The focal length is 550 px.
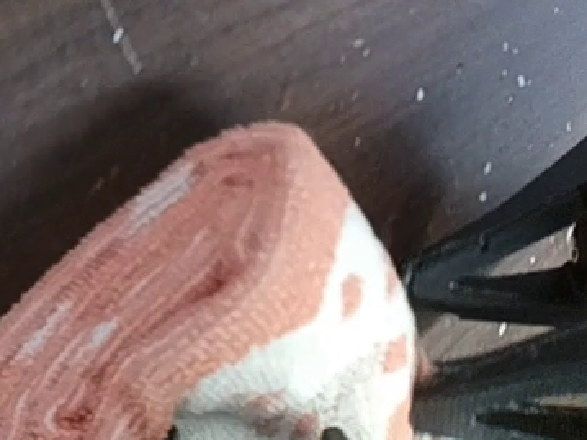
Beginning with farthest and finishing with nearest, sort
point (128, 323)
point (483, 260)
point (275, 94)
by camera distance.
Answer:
point (483, 260)
point (275, 94)
point (128, 323)

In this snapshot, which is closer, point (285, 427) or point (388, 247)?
point (285, 427)

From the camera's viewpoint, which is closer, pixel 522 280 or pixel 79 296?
pixel 79 296

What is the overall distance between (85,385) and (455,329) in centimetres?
12.9

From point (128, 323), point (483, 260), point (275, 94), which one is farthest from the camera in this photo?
point (483, 260)

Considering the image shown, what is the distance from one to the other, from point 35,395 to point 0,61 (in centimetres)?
5.9

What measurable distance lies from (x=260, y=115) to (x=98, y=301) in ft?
0.188

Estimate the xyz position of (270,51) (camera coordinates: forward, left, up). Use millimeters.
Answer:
(122, 5, 39)

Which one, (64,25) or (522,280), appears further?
(522,280)

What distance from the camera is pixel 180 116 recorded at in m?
0.111

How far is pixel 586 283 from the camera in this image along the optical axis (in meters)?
0.153

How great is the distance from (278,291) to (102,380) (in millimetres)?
31

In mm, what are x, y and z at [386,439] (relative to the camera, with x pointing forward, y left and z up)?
(101, -18, -43)

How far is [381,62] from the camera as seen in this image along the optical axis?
14.5cm

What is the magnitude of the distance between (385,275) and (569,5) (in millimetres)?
189

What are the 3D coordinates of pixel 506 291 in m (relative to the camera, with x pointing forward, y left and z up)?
(0.155, -0.063, -0.022)

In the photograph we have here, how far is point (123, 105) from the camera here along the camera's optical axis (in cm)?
10.3

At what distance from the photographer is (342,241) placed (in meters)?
0.096

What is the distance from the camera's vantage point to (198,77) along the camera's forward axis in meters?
0.112

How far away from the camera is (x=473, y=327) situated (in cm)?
18.2

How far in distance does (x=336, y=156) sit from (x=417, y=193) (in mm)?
34

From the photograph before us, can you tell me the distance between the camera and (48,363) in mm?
82

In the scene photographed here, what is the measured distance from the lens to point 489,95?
17.7cm
